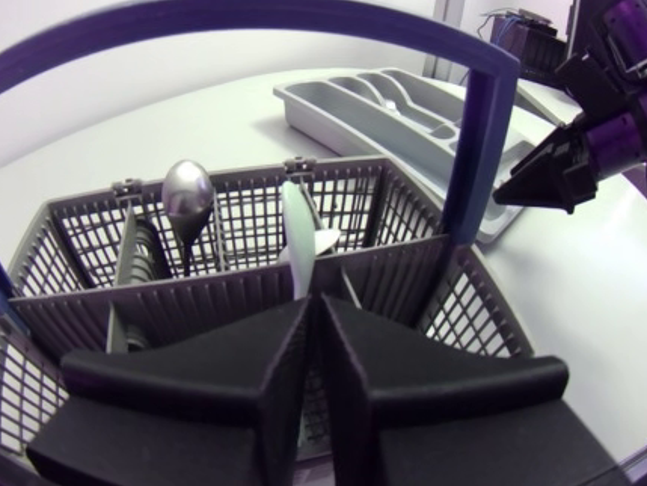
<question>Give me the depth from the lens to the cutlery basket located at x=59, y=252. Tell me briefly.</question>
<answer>0.167 meters.</answer>
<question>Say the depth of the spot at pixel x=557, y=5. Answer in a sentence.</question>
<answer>The camera is 1.236 meters from the spot at pixel x=557, y=5.</answer>
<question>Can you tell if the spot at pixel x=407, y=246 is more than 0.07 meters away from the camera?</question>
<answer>Yes.</answer>
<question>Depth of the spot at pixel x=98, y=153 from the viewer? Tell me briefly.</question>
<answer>Around 0.407 meters.</answer>
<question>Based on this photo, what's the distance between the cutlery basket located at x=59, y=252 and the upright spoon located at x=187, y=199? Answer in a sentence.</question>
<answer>It's about 0.096 meters.</answer>
